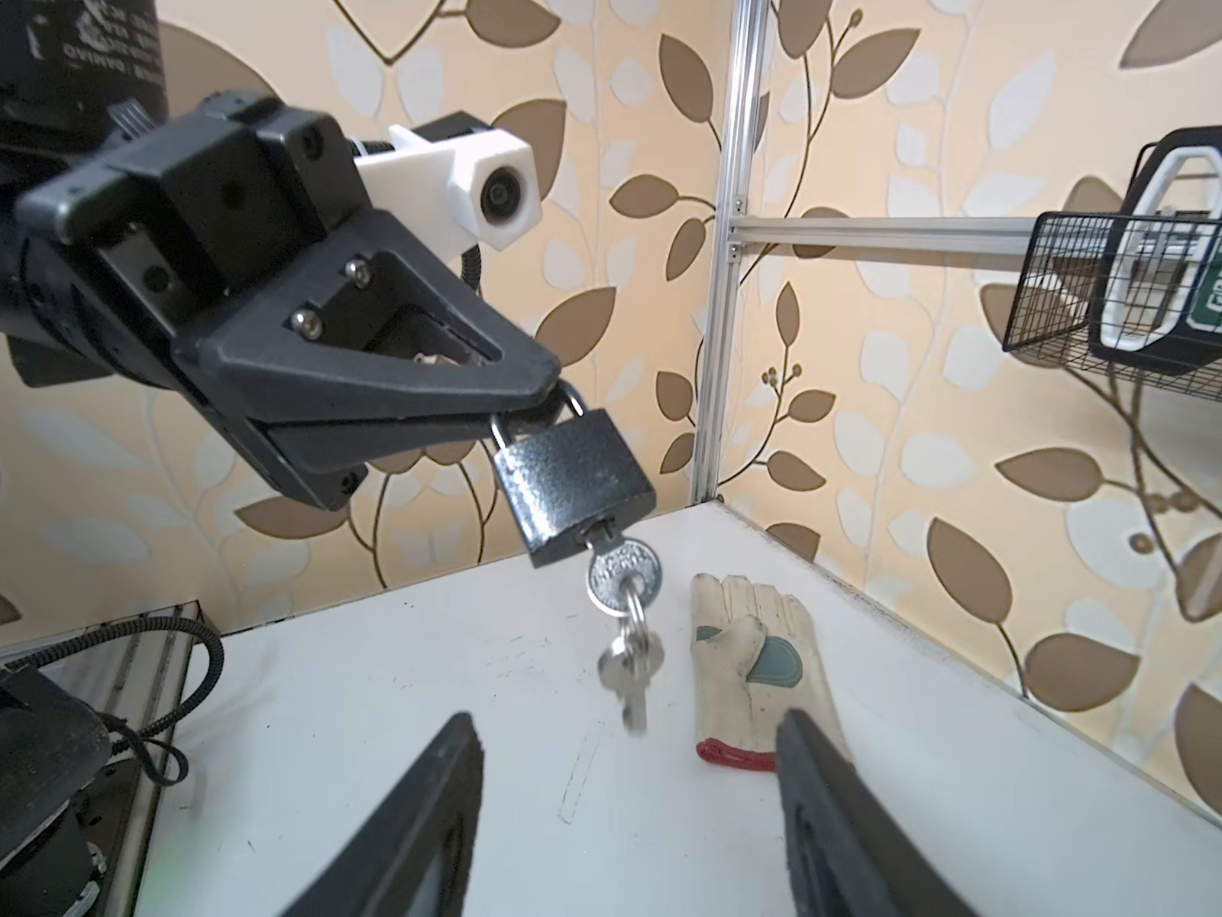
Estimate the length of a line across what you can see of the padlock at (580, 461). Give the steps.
Physical span ≈ 3.0 cm
Edges: (506, 498), (623, 440)
Apparent span = √((623 - 506)² + (498 - 440)²) = 131 px
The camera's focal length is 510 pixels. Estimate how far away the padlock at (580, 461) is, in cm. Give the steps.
Depth = focal length × physical span / apparent span = 510 × 3.0 / 131 = 11.7 cm
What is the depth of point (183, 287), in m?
0.126
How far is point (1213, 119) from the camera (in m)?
0.385
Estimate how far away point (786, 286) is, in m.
0.744
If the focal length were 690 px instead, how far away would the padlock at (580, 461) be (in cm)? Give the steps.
Depth = focal length × physical span / apparent span = 690 × 3.0 / 131 = 15.8 cm
